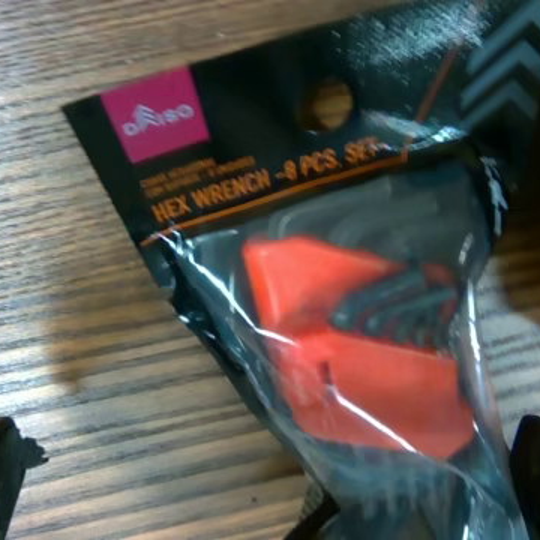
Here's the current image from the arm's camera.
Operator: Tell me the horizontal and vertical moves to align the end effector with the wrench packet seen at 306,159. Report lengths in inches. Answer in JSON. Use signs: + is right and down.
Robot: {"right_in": 0.3, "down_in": -2.0}
